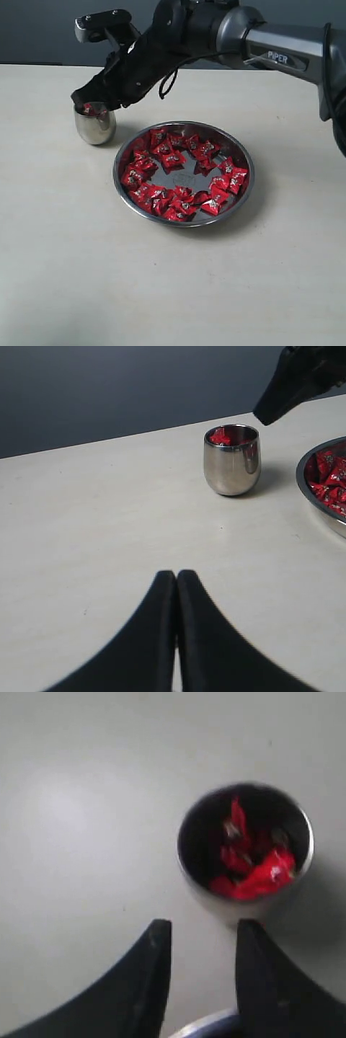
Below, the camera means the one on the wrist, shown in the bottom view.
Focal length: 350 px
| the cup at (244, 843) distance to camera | 189 mm |
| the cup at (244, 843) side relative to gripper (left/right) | right |
